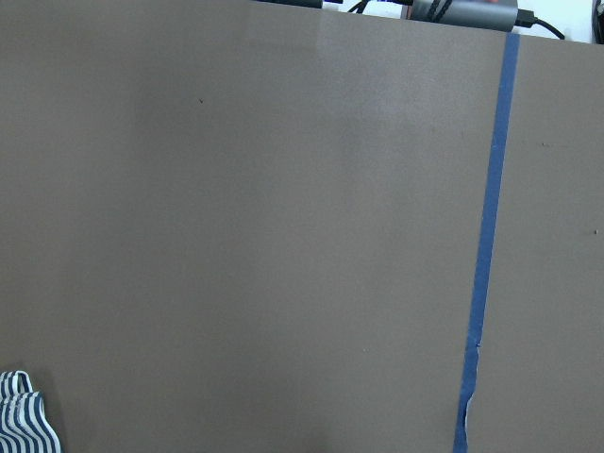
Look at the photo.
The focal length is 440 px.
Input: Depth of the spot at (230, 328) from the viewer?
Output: About 30.9 centimetres.
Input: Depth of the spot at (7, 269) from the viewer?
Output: About 30.9 centimetres.
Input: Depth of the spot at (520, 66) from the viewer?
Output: About 32.1 centimetres.
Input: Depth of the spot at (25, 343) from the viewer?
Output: About 30.5 centimetres.
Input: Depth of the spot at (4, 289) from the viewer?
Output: About 30.8 centimetres.
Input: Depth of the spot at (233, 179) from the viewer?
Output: About 31.4 centimetres.
